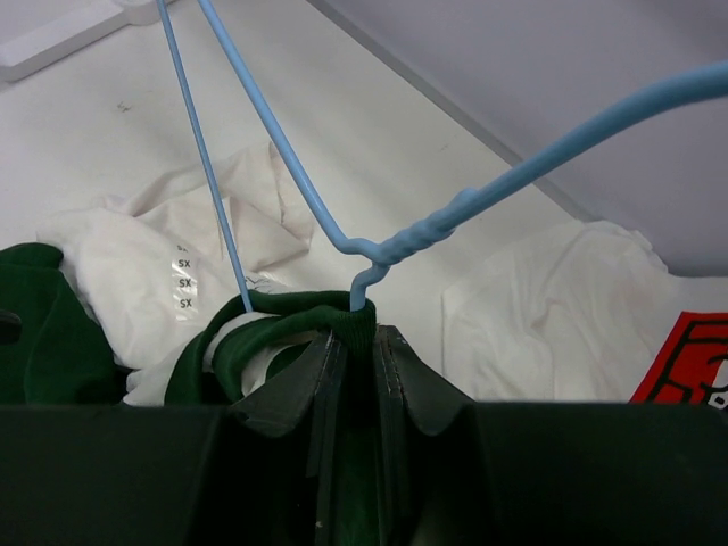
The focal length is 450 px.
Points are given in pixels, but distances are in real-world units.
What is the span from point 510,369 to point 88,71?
56.7cm

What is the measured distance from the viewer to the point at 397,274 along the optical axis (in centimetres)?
47.9

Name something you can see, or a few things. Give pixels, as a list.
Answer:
- hanger [300,174]

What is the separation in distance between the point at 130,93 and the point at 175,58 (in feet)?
0.224

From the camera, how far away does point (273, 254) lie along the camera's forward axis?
455 mm

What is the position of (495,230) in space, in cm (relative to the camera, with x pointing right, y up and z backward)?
(15.7, 4.8, -52.1)

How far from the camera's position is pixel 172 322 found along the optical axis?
0.381 meters

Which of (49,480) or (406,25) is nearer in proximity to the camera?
(49,480)

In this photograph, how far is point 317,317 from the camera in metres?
0.146

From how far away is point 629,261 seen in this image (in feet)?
1.713

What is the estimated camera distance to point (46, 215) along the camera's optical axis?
0.436m

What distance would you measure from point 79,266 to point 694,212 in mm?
616

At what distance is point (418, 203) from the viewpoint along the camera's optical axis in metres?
0.517

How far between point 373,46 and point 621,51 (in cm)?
31.0

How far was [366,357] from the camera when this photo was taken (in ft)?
0.419

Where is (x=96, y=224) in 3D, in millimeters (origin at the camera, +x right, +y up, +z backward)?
(-231, 41, -388)

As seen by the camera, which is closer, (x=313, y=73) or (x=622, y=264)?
(x=622, y=264)

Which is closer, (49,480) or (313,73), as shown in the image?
(49,480)
